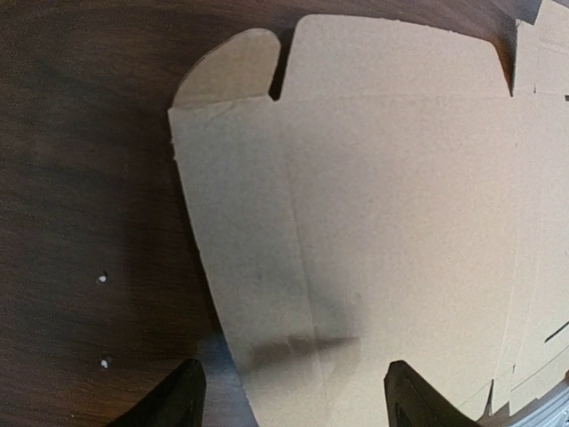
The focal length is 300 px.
hand move to the cardboard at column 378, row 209: right: 3.1 centimetres, then up: 4.6 centimetres, then forward: 4.0 centimetres
